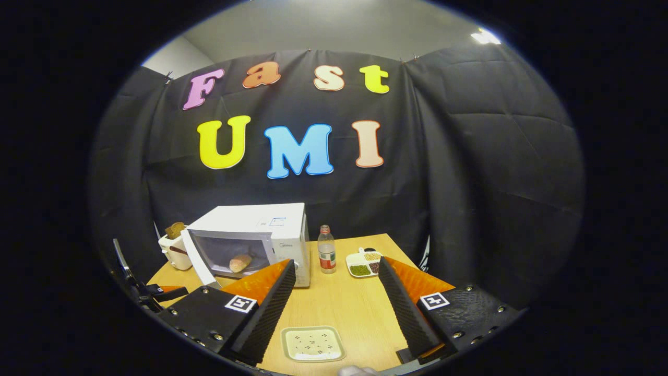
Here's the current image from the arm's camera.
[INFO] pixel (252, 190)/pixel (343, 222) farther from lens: Pixel (343, 222).
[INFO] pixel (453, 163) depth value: 658 mm.
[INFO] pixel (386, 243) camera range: 744 mm.
